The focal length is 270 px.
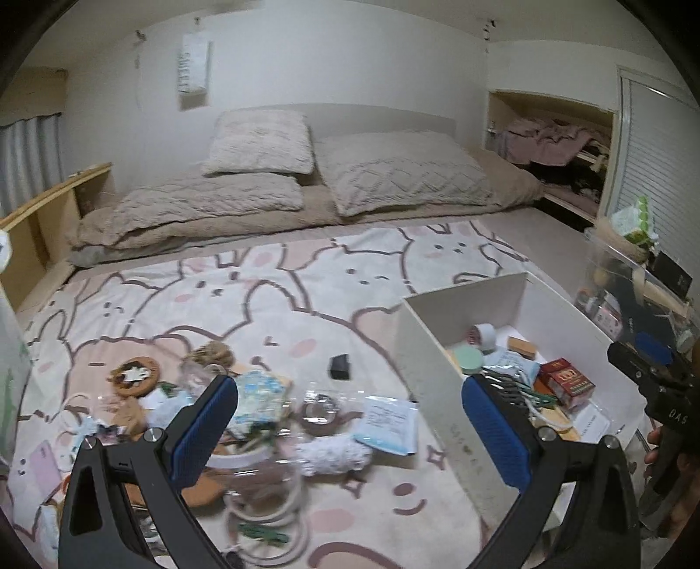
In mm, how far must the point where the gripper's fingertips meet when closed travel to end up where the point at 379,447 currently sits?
161

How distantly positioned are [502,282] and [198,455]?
0.43 meters

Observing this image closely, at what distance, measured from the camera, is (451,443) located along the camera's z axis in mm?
244

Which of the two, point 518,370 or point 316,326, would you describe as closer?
point 518,370

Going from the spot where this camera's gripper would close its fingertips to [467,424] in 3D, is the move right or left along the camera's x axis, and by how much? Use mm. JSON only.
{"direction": "right", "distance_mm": 112}

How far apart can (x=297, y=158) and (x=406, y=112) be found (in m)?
0.65

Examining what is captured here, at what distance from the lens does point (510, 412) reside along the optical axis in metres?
0.08

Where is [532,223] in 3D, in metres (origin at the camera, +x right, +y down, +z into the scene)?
(0.741, -0.307, 0.861)

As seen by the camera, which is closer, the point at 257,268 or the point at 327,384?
the point at 327,384

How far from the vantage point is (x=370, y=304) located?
1.603 feet

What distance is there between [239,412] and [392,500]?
203 millimetres

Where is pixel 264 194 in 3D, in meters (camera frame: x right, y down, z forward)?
(-0.250, -0.316, 0.735)

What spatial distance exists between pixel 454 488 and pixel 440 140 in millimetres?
1206

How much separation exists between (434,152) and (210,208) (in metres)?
0.84

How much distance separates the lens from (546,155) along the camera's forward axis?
859mm

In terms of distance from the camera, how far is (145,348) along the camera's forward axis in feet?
1.24

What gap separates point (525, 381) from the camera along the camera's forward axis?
311 mm

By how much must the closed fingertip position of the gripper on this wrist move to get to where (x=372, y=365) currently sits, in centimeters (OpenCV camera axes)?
(3.5, 5.9, 24.6)

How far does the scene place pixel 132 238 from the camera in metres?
0.59

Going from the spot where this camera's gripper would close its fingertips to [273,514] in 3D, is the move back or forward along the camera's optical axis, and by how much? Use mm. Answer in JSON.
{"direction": "forward", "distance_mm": 50}

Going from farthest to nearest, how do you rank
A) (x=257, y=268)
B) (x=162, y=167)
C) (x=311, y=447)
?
1. (x=162, y=167)
2. (x=257, y=268)
3. (x=311, y=447)

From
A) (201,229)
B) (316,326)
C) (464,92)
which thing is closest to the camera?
(316,326)

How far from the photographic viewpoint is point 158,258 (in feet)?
1.97

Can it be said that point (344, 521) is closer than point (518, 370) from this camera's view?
Yes

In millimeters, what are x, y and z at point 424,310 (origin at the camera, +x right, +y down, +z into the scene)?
(101, 14, 346)

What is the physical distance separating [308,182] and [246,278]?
54.1 centimetres

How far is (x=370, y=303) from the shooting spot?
1.621 feet
